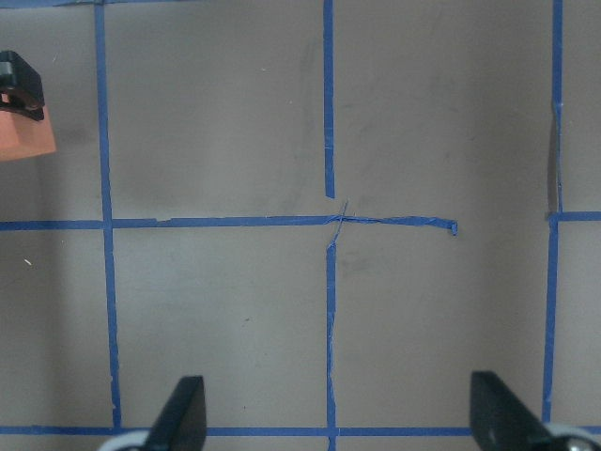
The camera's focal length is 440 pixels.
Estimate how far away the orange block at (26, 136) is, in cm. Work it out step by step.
Real size ≈ 3.8 cm
Edges: (24, 116), (28, 157)
Size in the image = √((28 − 24)² + (157 − 116)²) = 41 px
Depth = focal length × real size / size in the image = 440 × 3.8 / 41 = 40.8 cm
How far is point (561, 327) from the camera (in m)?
0.47
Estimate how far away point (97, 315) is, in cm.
48.7
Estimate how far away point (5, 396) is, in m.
0.50
